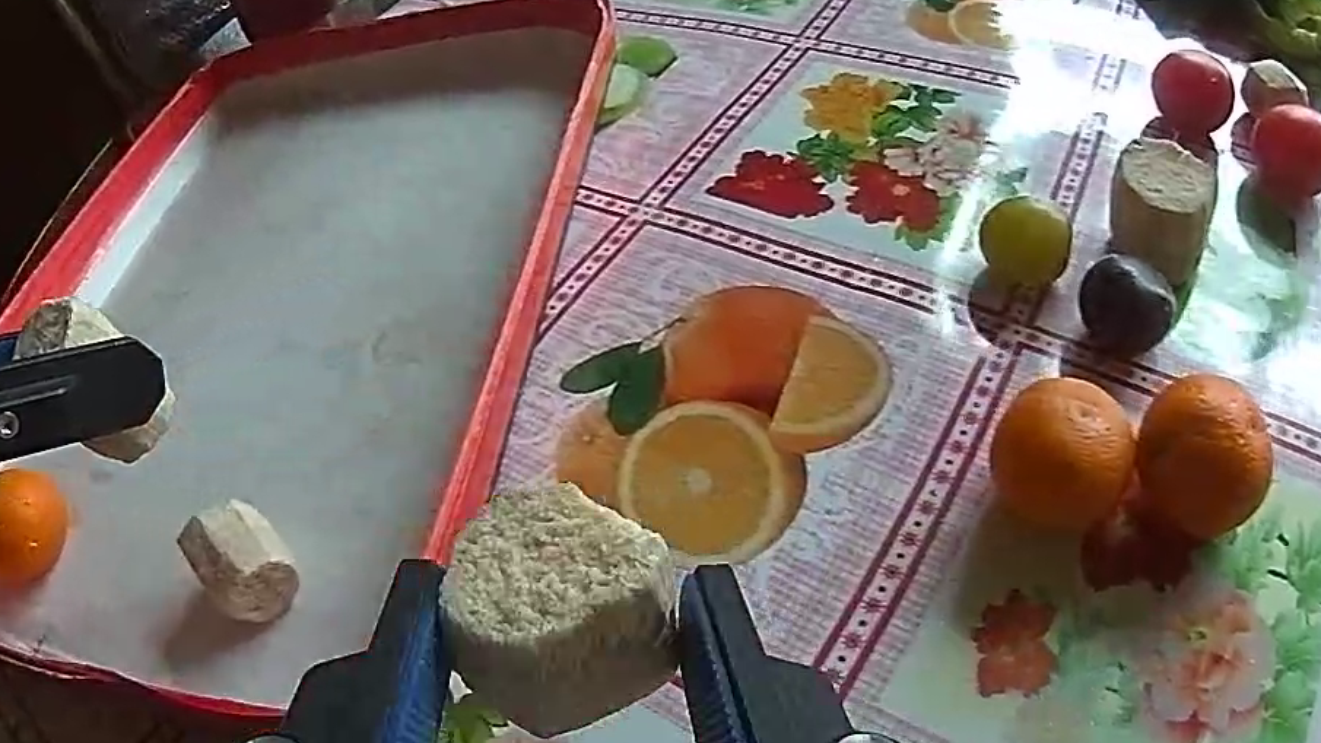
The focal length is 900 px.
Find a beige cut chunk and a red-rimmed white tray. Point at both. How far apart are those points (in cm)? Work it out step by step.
Beige cut chunk: at (555, 599), depth ≈ 10.7 cm
Red-rimmed white tray: at (329, 237), depth ≈ 32.1 cm
Difference across the image ≈ 11.1 cm
Depth difference = 32.1 - 10.7 = 21.4 cm
Straight-line distance = sqrt(difference across the image^2 + depth difference^2) = sqrt(11.1^2 + 21.4^2) = 24.1 cm
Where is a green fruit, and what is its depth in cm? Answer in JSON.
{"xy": [1026, 237], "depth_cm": 21.9}
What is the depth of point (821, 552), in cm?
19.4
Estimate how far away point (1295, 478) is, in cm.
16.6
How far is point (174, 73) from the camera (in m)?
0.76
